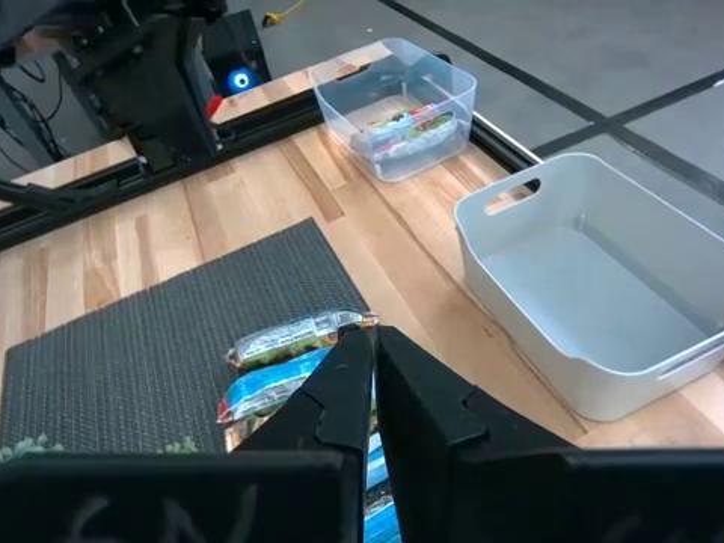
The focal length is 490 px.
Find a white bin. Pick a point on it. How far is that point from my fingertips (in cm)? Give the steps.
Where the fingertips would meet: at (380, 350), depth ≈ 10.9 cm
White bin: at (626, 296), depth ≈ 40.9 cm
Forward = object depth − fingertip depth = 40.9 − 10.9 = 30.0 cm
Right of the fingertips ≈ 23.6 cm
Down from the fingertips ≈ 0.7 cm
Straight-line distance = √(forward² + right² + down²) = √(30.0² + 23.6² + 0.7²) = 38.2 cm
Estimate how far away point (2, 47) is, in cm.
18.2
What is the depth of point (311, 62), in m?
2.868
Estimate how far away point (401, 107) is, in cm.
69.2
